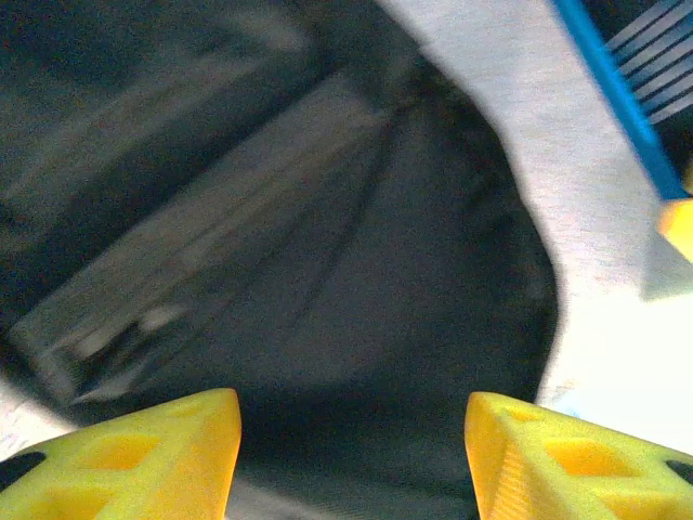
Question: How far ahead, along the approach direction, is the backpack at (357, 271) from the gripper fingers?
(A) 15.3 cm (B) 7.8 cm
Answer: (A) 15.3 cm

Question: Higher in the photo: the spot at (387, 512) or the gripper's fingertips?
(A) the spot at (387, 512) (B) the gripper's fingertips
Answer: (B) the gripper's fingertips

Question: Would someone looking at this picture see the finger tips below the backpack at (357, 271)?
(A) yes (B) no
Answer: (A) yes

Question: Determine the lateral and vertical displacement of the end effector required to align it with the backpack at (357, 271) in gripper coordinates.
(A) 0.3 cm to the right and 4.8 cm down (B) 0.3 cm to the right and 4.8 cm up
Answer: (A) 0.3 cm to the right and 4.8 cm down

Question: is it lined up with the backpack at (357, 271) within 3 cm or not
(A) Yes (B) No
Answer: (B) No

